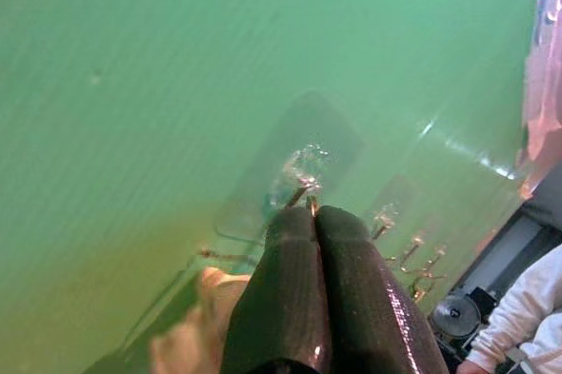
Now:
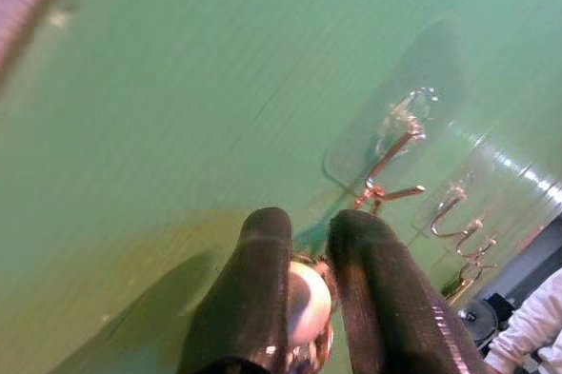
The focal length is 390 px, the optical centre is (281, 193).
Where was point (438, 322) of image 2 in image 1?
on the gripper
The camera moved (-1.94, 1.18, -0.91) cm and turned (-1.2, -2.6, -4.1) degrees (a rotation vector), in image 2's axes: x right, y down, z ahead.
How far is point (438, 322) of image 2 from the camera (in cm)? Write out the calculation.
In image 1: it moves with the camera, so can't triangulate
Depth ≈ 6.3 cm
